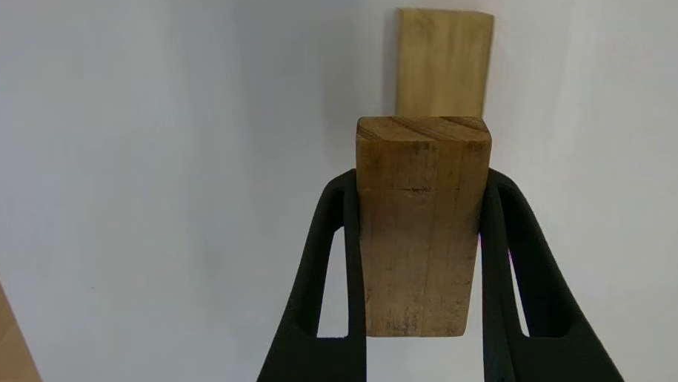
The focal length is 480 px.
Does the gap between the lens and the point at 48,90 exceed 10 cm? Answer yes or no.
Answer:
yes
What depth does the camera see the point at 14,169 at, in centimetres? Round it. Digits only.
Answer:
21
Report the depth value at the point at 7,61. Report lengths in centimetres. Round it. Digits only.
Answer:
20
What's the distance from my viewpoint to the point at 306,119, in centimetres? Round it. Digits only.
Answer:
22
